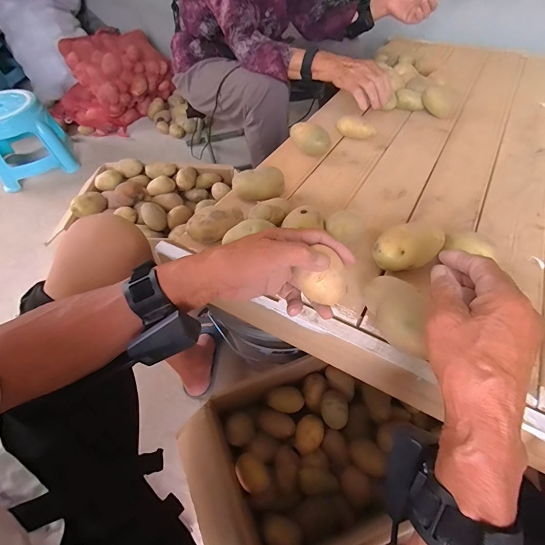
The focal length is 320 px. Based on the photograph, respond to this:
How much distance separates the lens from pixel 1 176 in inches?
48.59

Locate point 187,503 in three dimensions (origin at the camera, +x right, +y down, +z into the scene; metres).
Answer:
(-0.178, 0.485, 0.677)

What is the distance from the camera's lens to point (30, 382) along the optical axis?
1.058 ft

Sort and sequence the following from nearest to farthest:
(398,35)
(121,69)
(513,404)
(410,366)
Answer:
(513,404), (410,366), (398,35), (121,69)

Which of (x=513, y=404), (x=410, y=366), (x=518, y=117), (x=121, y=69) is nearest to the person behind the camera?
(x=513, y=404)

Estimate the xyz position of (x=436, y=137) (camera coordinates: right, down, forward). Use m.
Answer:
(0.352, -0.290, 0.690)

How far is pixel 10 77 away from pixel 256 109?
166.0 centimetres

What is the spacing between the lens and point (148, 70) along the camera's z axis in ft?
4.570

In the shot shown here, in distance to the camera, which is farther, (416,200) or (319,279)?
(416,200)

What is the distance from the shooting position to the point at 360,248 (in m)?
0.480

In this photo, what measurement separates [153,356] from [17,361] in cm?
13.0

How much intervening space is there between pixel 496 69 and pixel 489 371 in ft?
3.301

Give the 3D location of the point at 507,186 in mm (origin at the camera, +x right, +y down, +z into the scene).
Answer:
(429, -156, 587)

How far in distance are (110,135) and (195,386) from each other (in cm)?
125.3

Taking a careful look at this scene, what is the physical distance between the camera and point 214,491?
0.516 meters

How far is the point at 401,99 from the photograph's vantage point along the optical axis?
2.446 feet

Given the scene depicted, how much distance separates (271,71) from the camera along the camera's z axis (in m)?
0.724

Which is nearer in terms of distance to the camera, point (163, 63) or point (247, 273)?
point (247, 273)

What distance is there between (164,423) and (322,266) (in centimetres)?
64.7

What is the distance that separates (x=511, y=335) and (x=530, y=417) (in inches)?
7.68

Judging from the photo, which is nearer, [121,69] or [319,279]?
[319,279]

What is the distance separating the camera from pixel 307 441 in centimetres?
59.9

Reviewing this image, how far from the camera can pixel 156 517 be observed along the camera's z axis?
1.344 ft
